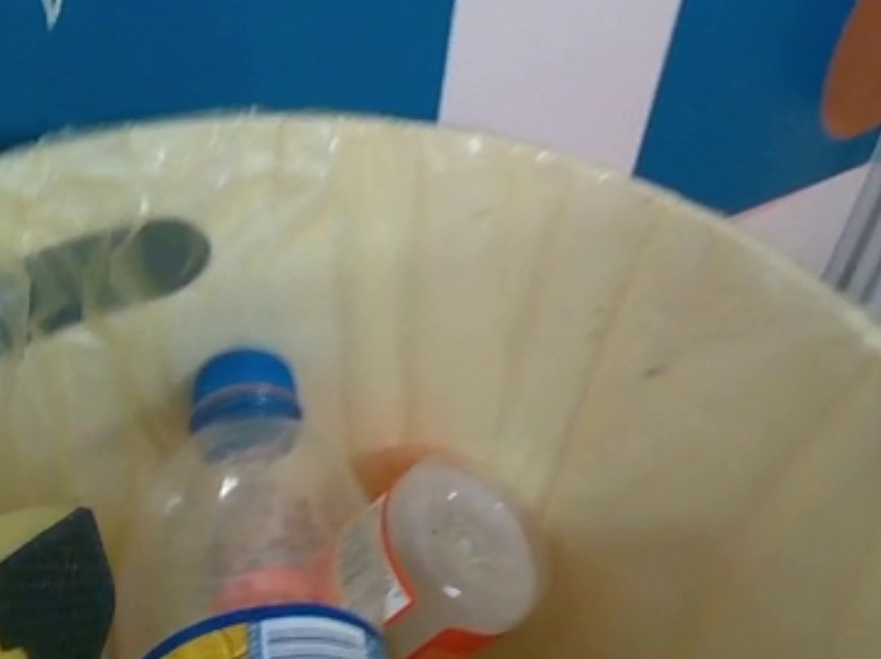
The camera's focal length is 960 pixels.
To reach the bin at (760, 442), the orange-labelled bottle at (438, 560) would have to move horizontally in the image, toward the right.
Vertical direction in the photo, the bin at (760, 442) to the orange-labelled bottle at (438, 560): down.
